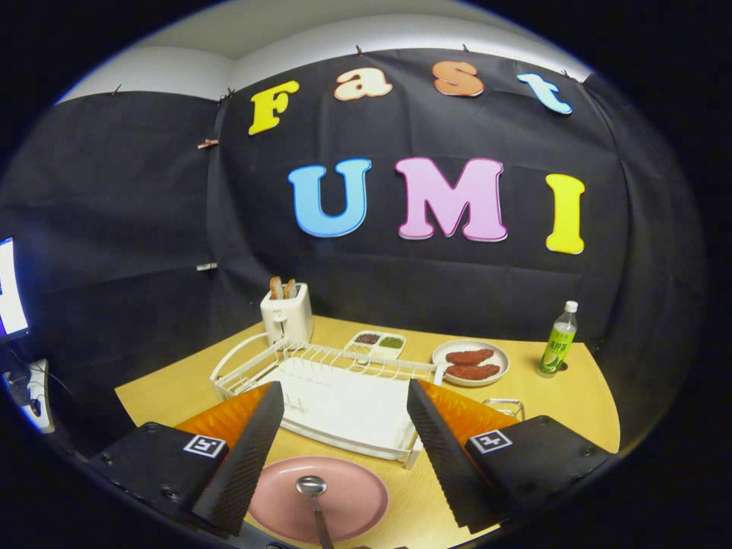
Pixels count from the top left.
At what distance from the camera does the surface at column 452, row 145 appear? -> Looks like 67.7 cm.
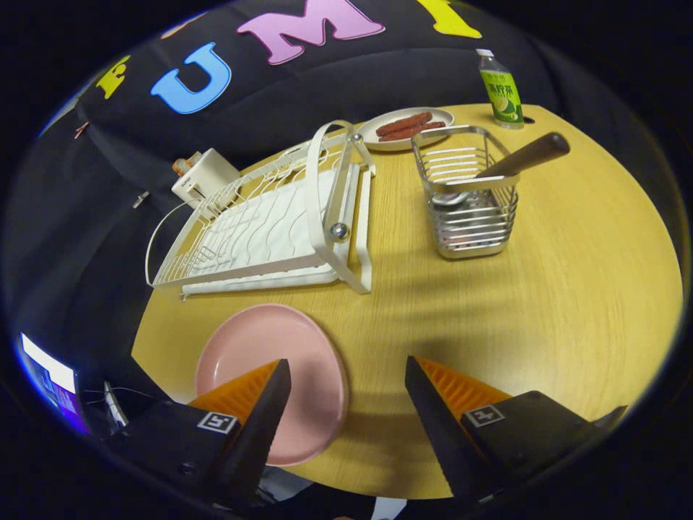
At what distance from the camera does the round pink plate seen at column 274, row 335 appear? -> Looks like 23.8 cm.
